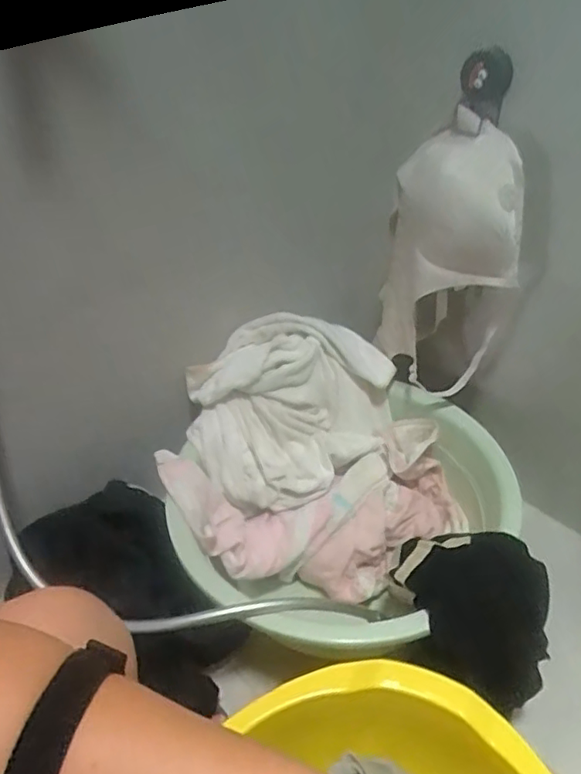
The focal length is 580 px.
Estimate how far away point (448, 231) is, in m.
0.745
